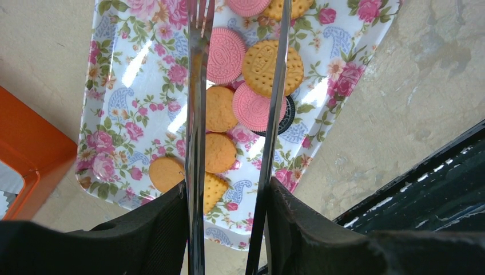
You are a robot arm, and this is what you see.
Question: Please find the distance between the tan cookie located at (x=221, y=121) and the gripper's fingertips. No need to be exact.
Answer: 3 in.

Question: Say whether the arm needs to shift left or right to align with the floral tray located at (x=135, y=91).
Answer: Left.

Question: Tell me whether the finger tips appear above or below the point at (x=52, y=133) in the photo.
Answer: Below.

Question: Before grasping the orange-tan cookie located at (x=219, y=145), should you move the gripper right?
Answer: No.

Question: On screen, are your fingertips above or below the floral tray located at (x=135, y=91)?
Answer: Below.

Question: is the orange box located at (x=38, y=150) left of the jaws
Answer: Yes.

